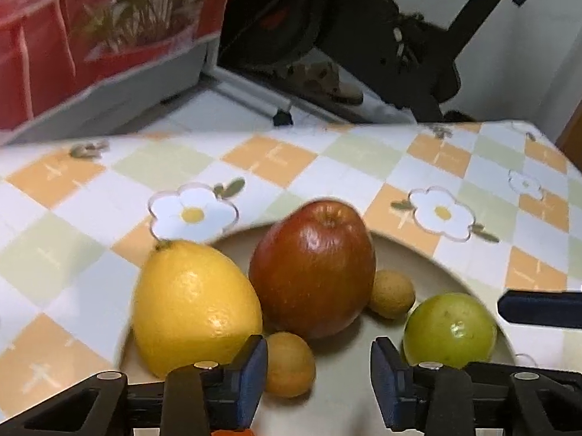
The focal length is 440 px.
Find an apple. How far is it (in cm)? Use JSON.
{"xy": [314, 262], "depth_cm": 19.4}
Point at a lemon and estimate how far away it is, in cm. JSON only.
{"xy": [195, 308], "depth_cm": 16.2}
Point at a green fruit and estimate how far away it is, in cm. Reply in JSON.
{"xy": [451, 329], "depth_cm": 20.3}
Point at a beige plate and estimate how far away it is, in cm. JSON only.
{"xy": [333, 428], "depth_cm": 19.4}
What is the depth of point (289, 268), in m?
0.20
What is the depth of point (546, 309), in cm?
19.3
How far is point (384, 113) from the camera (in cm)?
133.4
